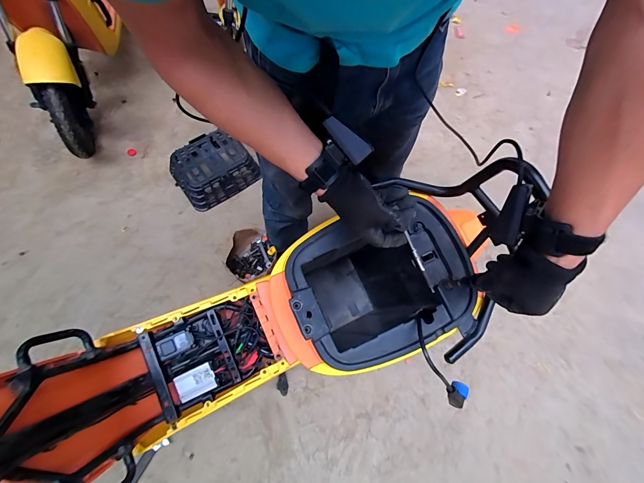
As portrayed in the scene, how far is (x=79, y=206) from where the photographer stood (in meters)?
1.213

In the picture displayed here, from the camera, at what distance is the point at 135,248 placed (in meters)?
1.164

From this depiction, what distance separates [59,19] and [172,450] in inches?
56.18

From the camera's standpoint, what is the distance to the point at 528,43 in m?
1.672

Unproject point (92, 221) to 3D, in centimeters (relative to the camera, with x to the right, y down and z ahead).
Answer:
(-91.0, -8.1, 120.0)

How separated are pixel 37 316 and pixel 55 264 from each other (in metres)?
0.192

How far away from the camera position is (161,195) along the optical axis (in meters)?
1.226

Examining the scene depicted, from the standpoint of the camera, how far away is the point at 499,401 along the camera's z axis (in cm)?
102.0

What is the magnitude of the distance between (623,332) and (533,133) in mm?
872

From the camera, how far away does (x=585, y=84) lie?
0.803ft

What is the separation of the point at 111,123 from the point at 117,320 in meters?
0.884

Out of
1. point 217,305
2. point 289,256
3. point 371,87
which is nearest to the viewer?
point 371,87

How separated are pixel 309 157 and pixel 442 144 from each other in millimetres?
1223

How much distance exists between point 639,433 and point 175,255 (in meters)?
1.677

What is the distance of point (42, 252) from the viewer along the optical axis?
3.758ft

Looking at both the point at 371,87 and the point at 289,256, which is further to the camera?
the point at 289,256

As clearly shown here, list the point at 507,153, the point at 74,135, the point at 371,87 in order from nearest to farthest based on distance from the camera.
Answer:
1. the point at 507,153
2. the point at 371,87
3. the point at 74,135

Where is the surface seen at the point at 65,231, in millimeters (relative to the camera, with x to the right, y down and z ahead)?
(-1009, -41, 1189)

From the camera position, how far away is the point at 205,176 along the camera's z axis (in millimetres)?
1131

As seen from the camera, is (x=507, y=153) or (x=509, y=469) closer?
(x=507, y=153)

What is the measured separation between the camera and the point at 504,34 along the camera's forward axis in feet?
5.560

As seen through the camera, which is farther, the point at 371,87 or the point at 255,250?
the point at 255,250

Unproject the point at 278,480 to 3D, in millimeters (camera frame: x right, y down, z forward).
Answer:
(-131, 718, 909)
